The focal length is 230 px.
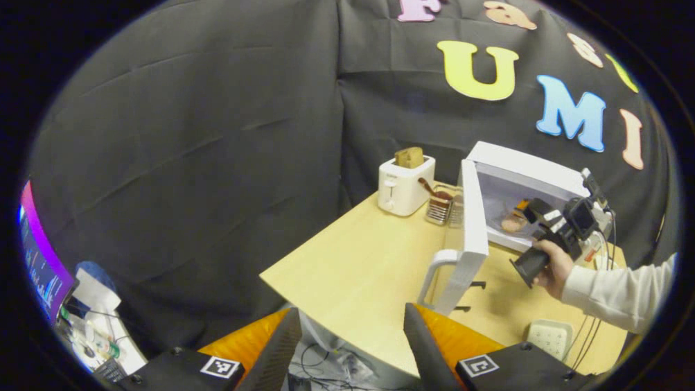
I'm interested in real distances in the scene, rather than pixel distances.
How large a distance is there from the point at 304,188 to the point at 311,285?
626mm

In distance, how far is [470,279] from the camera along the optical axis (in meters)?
0.25

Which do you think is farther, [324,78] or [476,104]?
[324,78]

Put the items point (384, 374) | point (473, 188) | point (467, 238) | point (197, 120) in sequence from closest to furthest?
point (467, 238) < point (473, 188) < point (197, 120) < point (384, 374)

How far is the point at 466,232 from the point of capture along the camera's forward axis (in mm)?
263

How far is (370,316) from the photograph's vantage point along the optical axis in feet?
1.33

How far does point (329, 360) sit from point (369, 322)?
809mm

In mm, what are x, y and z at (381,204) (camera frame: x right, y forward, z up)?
(121, 782, -34)

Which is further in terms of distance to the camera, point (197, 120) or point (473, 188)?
point (197, 120)

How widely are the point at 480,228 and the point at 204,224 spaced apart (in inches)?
33.34

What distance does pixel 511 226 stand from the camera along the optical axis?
550mm

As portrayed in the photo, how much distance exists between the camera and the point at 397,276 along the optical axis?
50.9cm

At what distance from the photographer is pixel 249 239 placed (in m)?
0.87

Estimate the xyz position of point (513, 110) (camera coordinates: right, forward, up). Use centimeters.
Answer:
(73.2, 70.8, 46.0)

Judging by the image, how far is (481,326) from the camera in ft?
1.10

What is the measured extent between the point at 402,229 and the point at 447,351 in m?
0.64

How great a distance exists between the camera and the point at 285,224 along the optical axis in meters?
1.00

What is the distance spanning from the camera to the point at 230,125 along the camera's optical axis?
69.1cm

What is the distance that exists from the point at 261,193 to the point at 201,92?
530 mm

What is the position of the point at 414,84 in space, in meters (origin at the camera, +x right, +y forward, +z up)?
(0.307, 0.883, 0.602)

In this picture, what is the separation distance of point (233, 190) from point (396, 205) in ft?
1.99

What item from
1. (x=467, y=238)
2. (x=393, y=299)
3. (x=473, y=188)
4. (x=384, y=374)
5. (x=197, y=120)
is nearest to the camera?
(x=467, y=238)

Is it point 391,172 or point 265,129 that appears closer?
point 391,172
